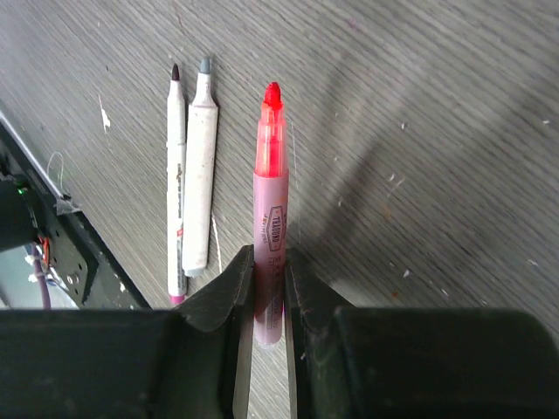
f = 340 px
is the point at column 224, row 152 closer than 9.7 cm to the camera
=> No.
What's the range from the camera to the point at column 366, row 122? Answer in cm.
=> Approximately 11.4 cm.
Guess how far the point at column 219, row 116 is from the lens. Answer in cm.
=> Approximately 15.3 cm.
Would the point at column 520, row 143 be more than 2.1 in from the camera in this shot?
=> Yes.
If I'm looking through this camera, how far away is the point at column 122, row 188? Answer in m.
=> Approximately 0.226 m.
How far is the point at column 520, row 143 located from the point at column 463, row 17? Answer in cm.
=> Approximately 3.7 cm.
